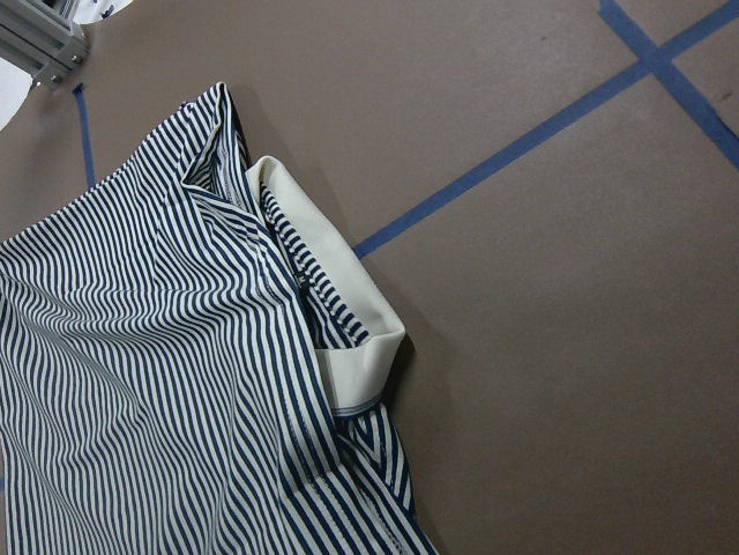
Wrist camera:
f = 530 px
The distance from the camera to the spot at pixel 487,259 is two hundred seventy-eight millimetres.
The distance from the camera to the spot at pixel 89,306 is four hundred sixteen millimetres.
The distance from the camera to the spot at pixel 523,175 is two hundred eighty-two millimetres.
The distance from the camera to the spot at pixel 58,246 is four hundred sixty-three millimetres.
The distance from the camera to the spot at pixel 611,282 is two hundred forty-five millimetres.
